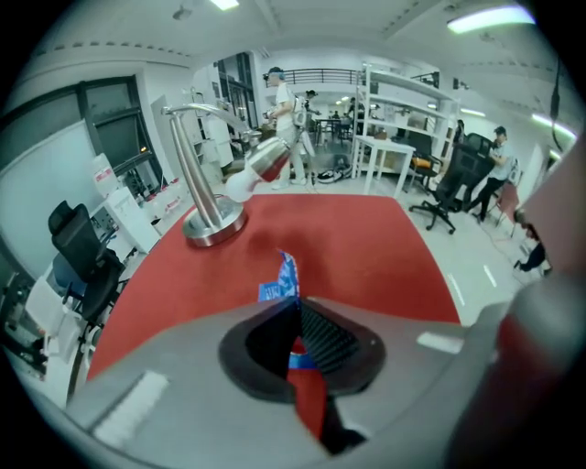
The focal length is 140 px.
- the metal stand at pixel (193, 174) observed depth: 21.0 centimetres
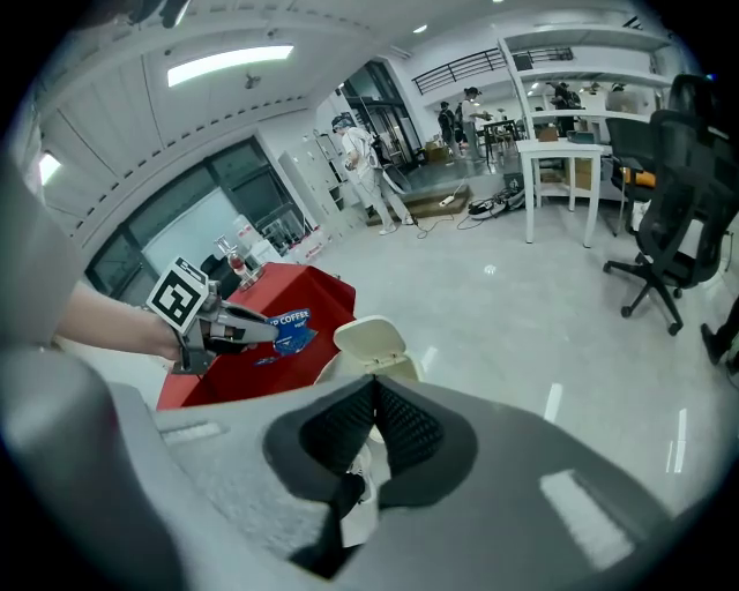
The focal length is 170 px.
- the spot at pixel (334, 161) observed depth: 261.2 centimetres
